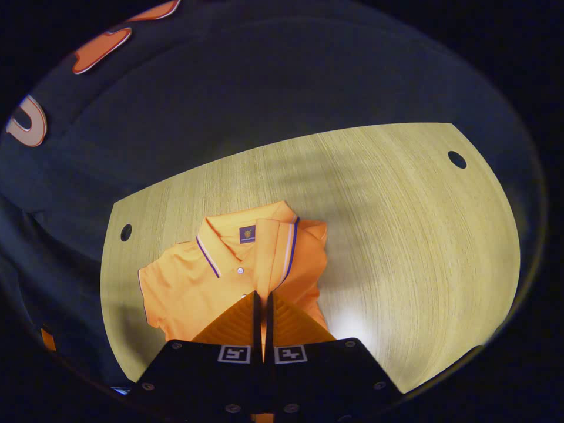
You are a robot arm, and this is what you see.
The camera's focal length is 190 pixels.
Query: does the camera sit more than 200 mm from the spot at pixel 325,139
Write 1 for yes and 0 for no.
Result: 1
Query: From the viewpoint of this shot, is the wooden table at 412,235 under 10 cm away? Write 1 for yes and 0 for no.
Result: 0
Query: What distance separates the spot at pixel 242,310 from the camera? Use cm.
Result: Around 10.8 cm
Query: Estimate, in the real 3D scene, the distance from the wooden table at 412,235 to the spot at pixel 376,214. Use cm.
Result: Around 7.0 cm
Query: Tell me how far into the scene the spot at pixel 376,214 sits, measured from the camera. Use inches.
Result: Around 10.3 in
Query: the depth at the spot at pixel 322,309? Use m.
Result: Around 0.215 m
